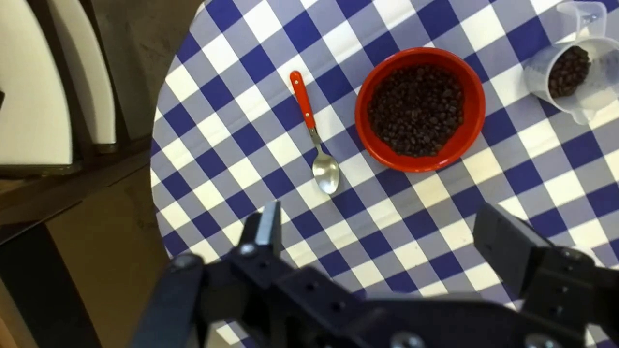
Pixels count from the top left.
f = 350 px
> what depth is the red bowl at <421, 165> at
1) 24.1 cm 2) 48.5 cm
2
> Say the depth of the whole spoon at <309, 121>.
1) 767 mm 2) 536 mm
2
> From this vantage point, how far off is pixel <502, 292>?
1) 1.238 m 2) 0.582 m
2
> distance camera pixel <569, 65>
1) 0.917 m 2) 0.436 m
2
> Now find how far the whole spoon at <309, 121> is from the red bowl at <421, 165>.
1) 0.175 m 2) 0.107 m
1
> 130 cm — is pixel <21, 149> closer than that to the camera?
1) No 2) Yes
2
